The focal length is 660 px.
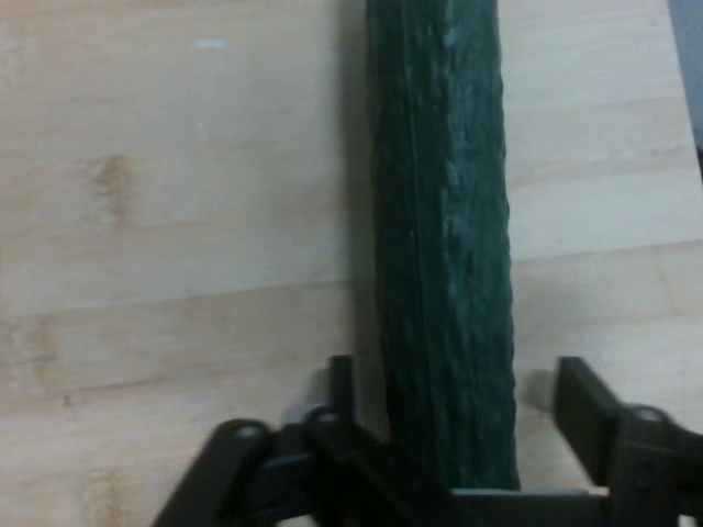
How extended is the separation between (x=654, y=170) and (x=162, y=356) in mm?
169

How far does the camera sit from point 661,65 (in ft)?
0.738

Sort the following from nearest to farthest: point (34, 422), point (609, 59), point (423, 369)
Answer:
point (423, 369), point (34, 422), point (609, 59)

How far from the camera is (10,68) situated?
214mm

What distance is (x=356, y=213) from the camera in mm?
213

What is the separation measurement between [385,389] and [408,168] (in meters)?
0.063

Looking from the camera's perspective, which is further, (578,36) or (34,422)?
(578,36)

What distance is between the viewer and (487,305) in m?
0.178

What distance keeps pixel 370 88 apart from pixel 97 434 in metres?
0.132

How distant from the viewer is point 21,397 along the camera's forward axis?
0.202m

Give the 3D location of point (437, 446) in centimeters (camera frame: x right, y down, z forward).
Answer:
(2.2, 4.8, 17.5)

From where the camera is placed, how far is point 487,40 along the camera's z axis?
0.609ft

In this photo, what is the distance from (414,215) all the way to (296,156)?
53 mm

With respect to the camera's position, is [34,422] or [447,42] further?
[34,422]

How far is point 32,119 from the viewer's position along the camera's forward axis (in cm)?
21.2

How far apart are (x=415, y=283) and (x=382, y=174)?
34mm

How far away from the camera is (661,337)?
21.3cm

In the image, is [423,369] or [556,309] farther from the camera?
[556,309]

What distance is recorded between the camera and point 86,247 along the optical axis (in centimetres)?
20.8

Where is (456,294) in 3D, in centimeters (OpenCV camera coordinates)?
(2.8, 0.9, 17.6)

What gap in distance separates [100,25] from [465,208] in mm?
133

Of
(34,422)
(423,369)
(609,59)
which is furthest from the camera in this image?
(609,59)

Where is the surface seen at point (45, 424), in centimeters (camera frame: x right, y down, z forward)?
(-9.2, 4.9, 20.1)
